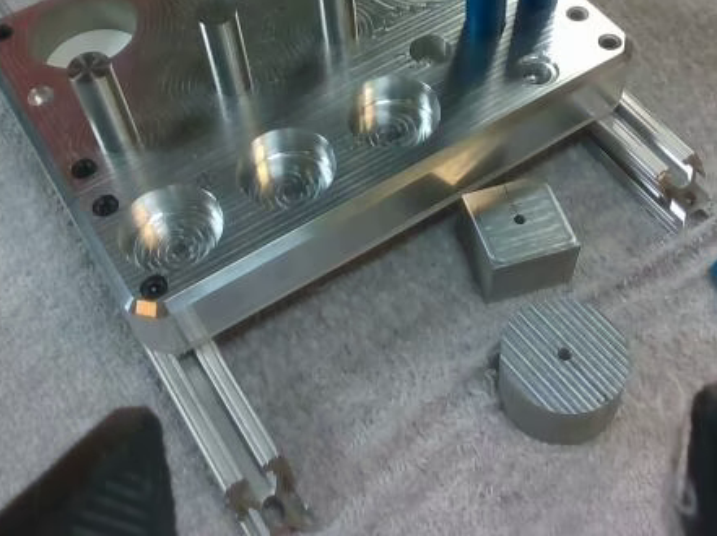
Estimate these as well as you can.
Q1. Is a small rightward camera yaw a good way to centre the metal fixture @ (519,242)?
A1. yes

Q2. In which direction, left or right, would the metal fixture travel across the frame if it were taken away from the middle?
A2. right

